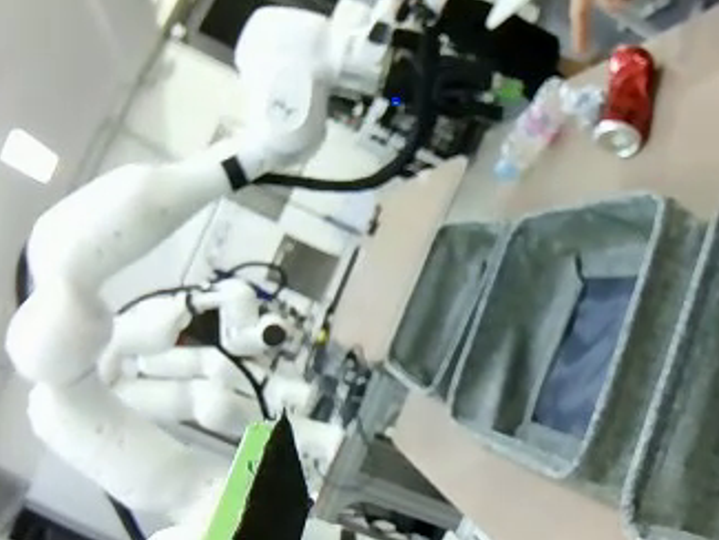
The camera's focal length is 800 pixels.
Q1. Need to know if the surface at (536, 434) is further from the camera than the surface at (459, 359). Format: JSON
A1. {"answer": false}

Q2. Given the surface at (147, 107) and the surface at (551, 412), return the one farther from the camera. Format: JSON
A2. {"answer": "surface at (147, 107)"}

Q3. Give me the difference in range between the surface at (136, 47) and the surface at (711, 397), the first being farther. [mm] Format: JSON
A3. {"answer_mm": 5376}

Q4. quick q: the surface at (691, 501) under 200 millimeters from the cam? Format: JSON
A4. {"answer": false}

